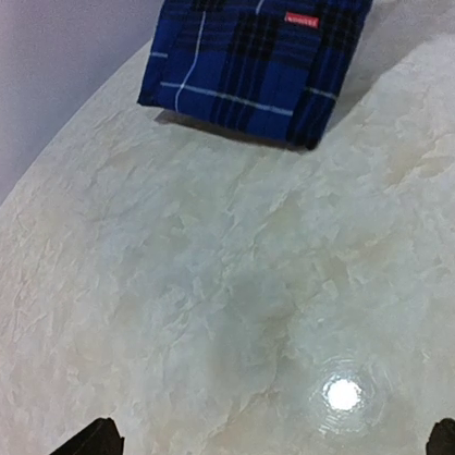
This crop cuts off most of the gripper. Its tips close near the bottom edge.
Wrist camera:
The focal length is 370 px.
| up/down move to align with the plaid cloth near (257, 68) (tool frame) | Up 108 mm. |
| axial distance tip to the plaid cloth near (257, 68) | 232 mm. |
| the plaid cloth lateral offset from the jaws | Left 13 mm. |
